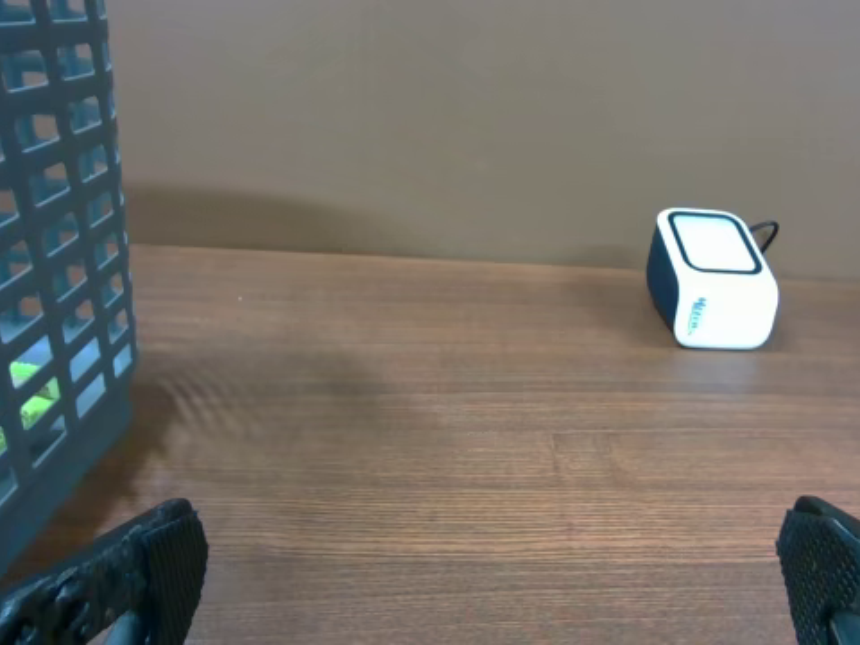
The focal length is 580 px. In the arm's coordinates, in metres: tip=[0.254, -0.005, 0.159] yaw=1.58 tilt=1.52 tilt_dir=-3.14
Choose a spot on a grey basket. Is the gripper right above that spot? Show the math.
Grey basket: at (25, 287)
Spot straight below the gripper: below the picture
Error right in the picture ≈ -0.199 m
Error up in the picture ≈ 0.158 m
Picture right, in the arm's axes = (cos(yaw), sin(yaw)) = (cos(1.58), sin(1.58)) = (-0.009, 1.000)
Picture up, in the arm's axes = (-sin(yaw), cos(yaw)) = (-1.000, -0.009)
Move = error right × picture right + error up × picture up = -0.199 × (-0.009, 1.000) + 0.158 × (-1.000, -0.009) = (-0.156, -0.200) m
Target = tip + move = (0.254, -0.005) + (-0.156, -0.200) = (0.098, -0.205) m
Length of the move = √((-0.156)² + (-0.200)²) = 0.254 m
Lined up (within 0.02 m)? 0.254 ≥ 0.02, so no
